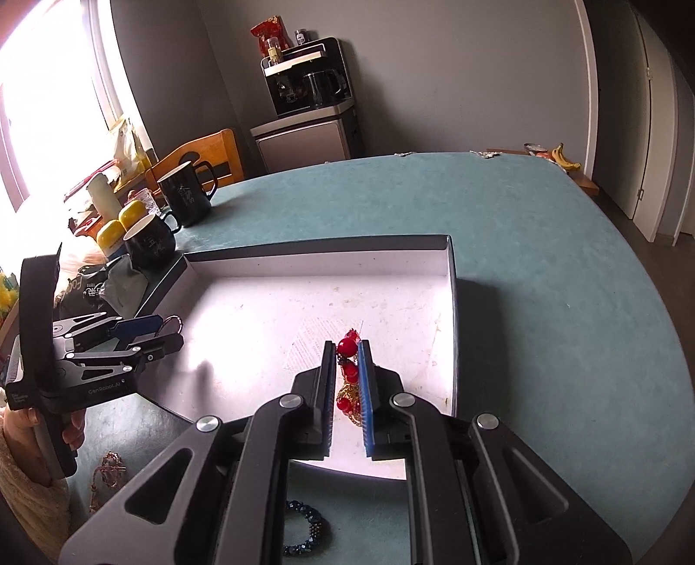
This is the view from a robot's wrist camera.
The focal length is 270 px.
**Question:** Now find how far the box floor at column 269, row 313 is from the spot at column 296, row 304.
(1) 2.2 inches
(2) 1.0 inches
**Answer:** (2) 1.0 inches

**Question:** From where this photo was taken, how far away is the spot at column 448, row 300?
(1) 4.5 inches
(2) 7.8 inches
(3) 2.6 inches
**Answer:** (2) 7.8 inches

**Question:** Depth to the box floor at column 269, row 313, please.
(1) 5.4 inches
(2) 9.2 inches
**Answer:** (2) 9.2 inches

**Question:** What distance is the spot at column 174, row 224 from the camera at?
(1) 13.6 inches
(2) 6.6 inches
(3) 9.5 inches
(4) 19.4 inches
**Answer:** (4) 19.4 inches

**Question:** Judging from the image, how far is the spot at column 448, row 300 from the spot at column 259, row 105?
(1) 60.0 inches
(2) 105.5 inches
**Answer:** (1) 60.0 inches

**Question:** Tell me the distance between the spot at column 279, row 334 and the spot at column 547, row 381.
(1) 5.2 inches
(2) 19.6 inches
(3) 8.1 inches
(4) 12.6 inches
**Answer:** (3) 8.1 inches

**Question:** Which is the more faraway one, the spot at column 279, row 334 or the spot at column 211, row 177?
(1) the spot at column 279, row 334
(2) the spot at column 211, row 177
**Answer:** (2) the spot at column 211, row 177

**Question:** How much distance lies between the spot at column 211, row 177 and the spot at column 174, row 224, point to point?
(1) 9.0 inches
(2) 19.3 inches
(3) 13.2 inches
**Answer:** (3) 13.2 inches

